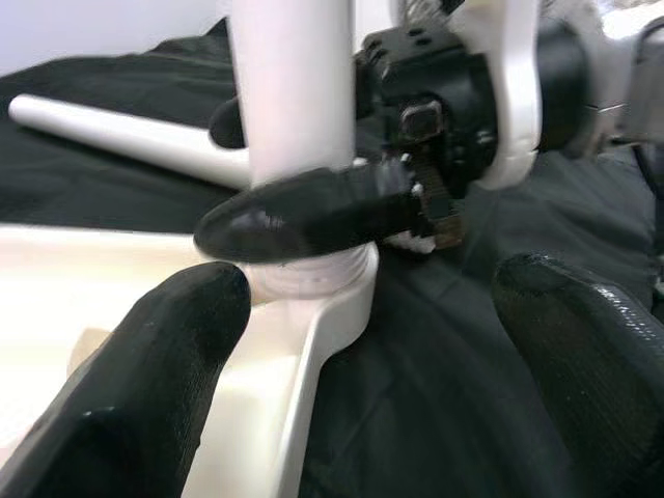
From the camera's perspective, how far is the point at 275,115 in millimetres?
131

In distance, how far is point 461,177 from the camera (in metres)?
0.14

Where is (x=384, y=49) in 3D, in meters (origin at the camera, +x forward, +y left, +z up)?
(0.139, -0.016, 0.065)

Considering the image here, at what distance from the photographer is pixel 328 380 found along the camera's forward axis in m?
0.17

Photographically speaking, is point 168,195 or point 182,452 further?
point 168,195

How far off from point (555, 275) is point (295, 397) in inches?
3.30

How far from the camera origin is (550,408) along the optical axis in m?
0.08

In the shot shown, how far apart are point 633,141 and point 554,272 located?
0.10 meters

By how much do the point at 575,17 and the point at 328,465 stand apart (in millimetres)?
164

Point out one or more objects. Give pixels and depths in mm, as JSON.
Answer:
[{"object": "corner socket", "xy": [323, 285], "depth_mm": 156}]

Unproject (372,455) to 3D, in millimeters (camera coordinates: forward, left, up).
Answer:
(140, -13, -69)

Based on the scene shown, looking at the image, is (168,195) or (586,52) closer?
(586,52)

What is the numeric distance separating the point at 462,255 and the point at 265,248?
12.3 cm

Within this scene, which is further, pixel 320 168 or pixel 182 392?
pixel 320 168

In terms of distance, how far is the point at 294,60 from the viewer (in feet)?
0.40

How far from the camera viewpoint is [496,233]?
0.23 m

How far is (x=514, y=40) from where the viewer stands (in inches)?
4.81

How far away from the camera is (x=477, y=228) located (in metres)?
0.24
